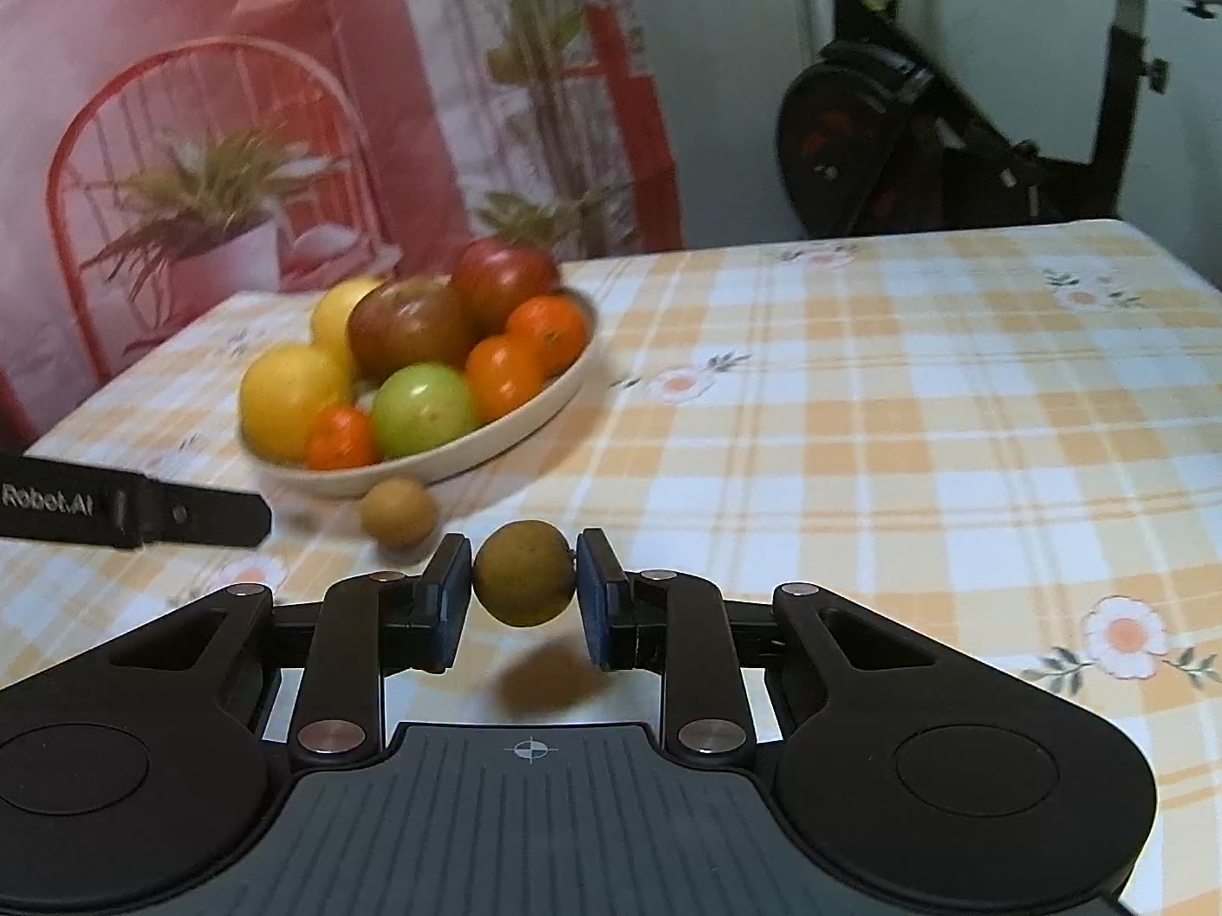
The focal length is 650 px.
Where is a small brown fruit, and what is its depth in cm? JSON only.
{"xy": [399, 511], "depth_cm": 23.0}
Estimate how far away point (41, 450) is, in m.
0.450
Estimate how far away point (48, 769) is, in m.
0.040
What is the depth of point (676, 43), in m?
1.280
